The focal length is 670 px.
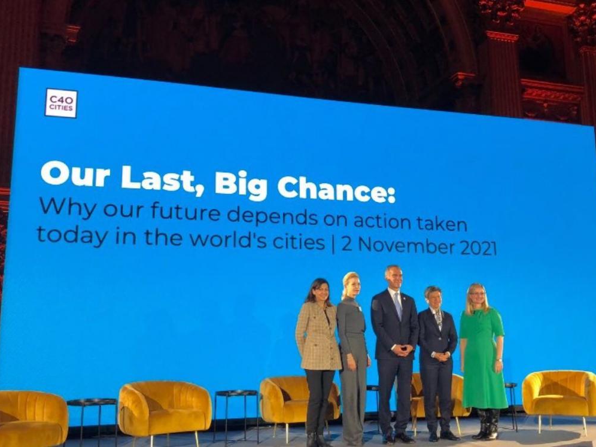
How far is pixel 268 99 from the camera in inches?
286

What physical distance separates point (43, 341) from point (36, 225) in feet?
3.55

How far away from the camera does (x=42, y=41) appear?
10.1 metres

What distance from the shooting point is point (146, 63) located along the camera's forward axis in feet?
38.3

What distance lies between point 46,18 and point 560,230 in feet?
26.1

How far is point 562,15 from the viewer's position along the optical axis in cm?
1262

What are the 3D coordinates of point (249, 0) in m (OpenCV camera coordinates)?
(-0.91, -4.17, 12.50)

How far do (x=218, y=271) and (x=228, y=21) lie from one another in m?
6.99

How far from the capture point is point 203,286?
22.1ft

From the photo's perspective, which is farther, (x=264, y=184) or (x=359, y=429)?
(x=264, y=184)

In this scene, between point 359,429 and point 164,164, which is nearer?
point 359,429

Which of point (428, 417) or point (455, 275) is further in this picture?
point (455, 275)

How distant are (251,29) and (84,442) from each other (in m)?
8.57

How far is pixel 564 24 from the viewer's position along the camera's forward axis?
1264 centimetres

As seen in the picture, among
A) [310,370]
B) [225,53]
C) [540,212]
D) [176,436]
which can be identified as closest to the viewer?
[310,370]

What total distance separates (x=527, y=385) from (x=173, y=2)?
9028 mm

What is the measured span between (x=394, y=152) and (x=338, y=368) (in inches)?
118

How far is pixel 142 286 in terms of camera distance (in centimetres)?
655

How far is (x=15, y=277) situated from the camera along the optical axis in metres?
6.16

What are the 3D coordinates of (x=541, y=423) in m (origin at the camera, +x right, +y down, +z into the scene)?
(2.52, 2.07, 6.88)

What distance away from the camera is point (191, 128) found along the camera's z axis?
6.94m

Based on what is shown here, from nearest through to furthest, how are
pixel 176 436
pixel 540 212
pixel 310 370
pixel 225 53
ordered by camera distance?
pixel 310 370, pixel 176 436, pixel 540 212, pixel 225 53

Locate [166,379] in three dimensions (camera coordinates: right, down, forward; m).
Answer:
(-1.29, 1.53, 6.53)
